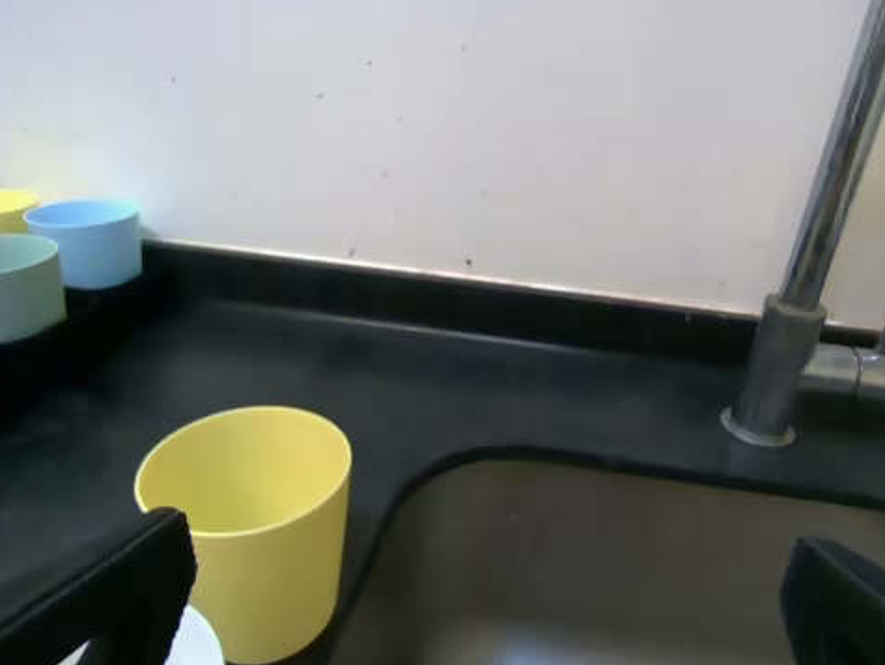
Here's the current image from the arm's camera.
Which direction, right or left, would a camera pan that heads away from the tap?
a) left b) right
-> a
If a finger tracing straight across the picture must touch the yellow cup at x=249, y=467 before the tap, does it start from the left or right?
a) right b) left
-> b
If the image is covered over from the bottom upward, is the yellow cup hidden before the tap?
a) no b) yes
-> b
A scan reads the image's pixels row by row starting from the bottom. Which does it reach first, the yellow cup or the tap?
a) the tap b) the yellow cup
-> b
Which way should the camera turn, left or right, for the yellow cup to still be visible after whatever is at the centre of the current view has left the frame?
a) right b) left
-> b
